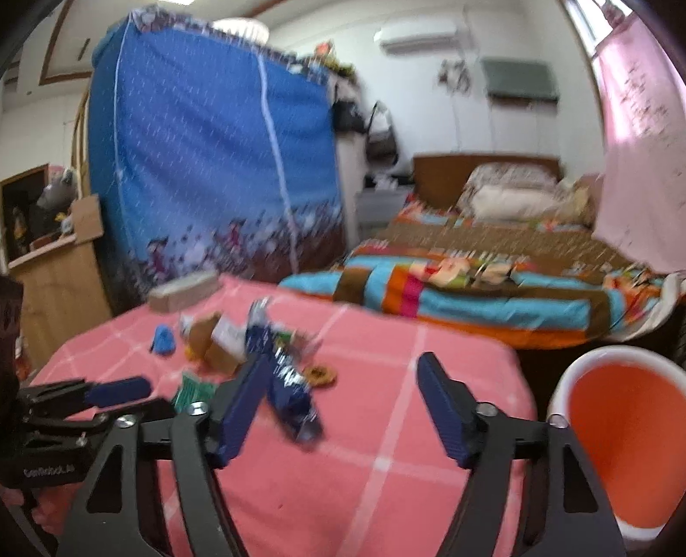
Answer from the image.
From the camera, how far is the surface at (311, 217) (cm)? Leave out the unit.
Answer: 150.7
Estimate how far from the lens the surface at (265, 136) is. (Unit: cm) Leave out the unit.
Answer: 112.7
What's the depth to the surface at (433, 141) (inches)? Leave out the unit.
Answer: 85.3
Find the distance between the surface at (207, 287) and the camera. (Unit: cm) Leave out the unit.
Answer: 44.1
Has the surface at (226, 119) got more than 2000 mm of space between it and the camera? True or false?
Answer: false
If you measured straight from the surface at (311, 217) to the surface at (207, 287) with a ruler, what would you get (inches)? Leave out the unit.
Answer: 44.5
